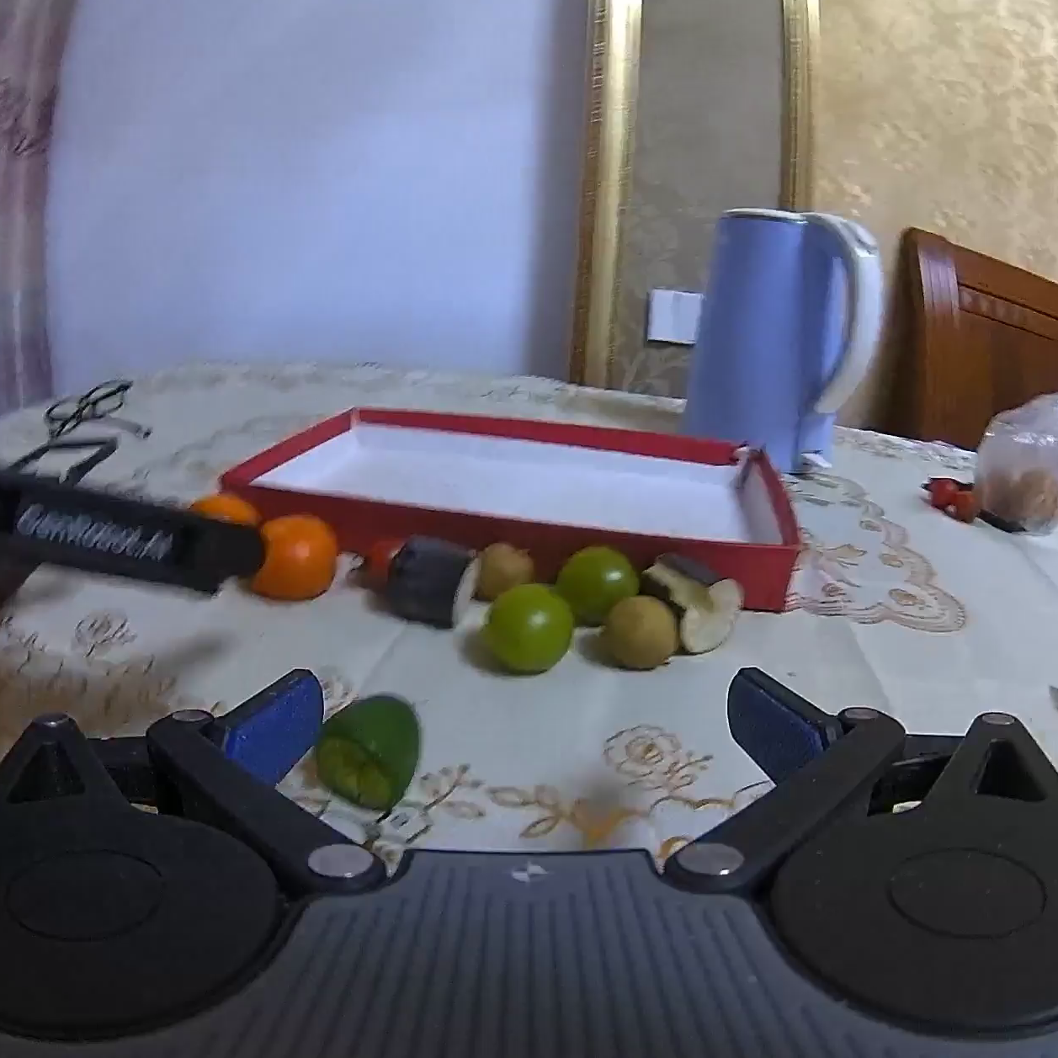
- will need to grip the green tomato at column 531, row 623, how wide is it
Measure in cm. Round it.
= 3
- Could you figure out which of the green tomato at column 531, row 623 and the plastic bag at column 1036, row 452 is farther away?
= plastic bag
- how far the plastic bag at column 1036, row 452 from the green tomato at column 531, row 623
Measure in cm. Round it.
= 45
